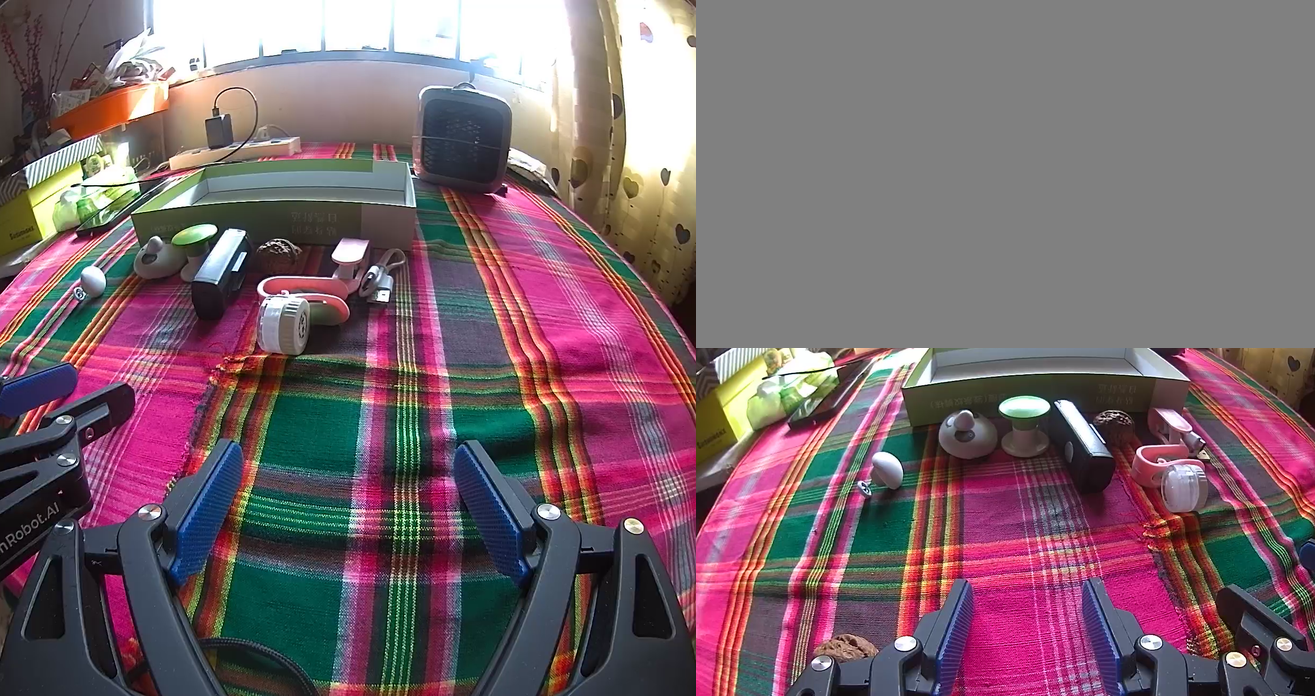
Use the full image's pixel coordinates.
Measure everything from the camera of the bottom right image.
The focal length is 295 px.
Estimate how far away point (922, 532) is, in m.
0.151
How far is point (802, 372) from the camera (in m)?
0.284
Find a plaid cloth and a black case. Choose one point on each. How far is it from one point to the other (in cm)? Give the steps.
Plaid cloth: at (1028, 522), depth ≈ 15.4 cm
Black case: at (1084, 445), depth ≈ 15.5 cm
Offset across the image ≈ 5.1 cm
Depth offset = 15.5 - 15.4 = 0.1 cm
Total distance = √(offset across the image² + depth offset²) = √(5.1² + 0.1²) = 5.1 cm
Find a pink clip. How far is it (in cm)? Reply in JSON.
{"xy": [1167, 424], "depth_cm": 19.2}
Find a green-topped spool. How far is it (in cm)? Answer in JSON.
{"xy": [1024, 427], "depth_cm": 17.9}
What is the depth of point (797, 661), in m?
0.097
